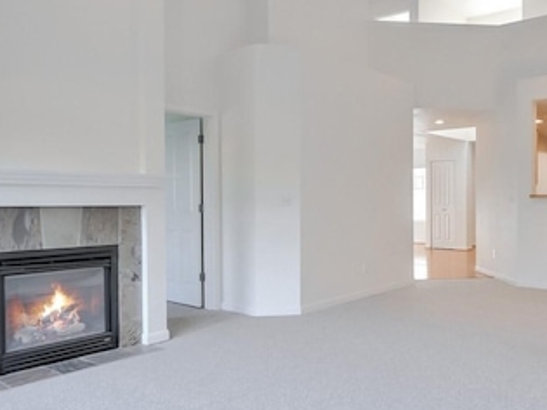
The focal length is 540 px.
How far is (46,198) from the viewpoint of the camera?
3.96 metres

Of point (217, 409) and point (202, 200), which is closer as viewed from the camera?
point (217, 409)

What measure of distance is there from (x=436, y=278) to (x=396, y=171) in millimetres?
1932

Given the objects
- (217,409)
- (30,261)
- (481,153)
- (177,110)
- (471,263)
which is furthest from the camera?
(471,263)

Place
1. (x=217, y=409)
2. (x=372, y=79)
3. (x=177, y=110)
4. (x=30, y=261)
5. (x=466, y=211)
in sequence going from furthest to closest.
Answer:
(x=466, y=211) > (x=372, y=79) > (x=177, y=110) > (x=30, y=261) > (x=217, y=409)

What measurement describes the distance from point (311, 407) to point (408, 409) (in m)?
0.54

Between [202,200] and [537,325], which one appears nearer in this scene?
[537,325]

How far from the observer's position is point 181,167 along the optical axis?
603 cm

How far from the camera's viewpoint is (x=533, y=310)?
5363 millimetres

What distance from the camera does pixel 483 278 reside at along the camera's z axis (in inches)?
298

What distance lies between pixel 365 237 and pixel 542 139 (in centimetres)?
645

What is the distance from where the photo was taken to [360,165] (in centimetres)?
626

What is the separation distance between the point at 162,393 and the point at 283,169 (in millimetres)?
2706

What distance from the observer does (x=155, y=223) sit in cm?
457

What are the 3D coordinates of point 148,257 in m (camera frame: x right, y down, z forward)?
(-0.99, 0.43, 4.54)

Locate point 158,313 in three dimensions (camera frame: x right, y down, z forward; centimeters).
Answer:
(-92, 90, 459)

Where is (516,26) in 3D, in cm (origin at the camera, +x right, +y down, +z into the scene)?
(344, -251, 719)

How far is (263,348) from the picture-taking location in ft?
14.0

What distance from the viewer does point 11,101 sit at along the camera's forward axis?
393 cm

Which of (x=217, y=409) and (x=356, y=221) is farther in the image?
(x=356, y=221)

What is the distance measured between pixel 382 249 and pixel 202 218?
2334 millimetres

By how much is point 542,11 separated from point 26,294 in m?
9.68

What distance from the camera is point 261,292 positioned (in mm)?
5455
